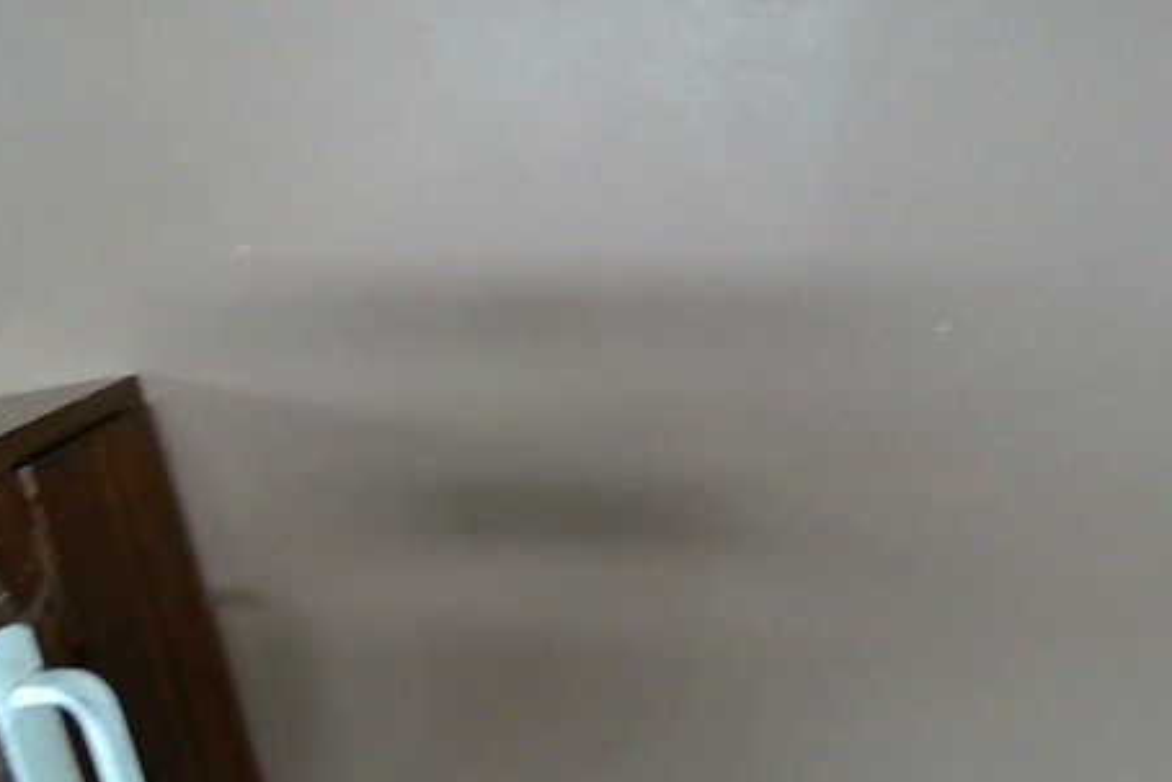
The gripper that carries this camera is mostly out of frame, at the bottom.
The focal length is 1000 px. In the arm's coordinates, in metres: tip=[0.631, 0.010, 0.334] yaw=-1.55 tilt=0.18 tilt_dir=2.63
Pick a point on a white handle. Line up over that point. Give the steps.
White handle: pixel (76, 754)
Where the gripper would land: (560, 338)
Error right in the image ~ -0.184 m
Error up in the image ~ -0.138 m
Image right, in the arm's axes = (cos(yaw), sin(yaw)) = (cos(-1.55), sin(-1.55)) = (0.021, -1.000)
Image up, in the arm's axes = (-sin(yaw), cos(yaw)) = (1.000, 0.021)
Move = error right * image right + error up * image up = -0.184 * (0.021, -1.000) + (-0.138) * (1.000, 0.021) = (-0.142, 0.181) m
New position = tip + move = (0.631, 0.010) + (-0.142, 0.181) = (0.489, 0.191) m
Distance to move = sqrt((-0.142)**2 + 0.181**2) = 0.230 m
Lined up to begin with (within 0.02 m)? 0.230 >= 0.02, so no
